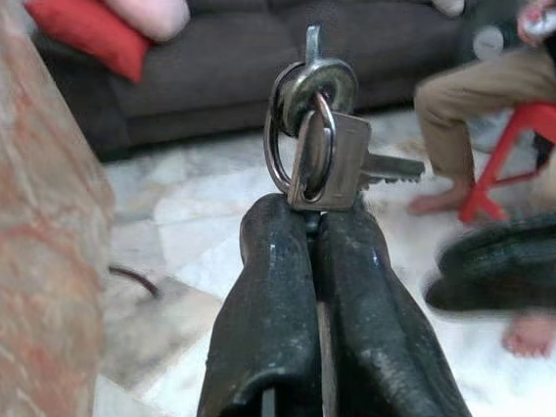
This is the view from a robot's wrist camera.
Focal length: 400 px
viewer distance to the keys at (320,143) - 85 mm.
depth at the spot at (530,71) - 882 mm.
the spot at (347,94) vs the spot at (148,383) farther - The spot at (148,383).
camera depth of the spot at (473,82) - 941 mm.
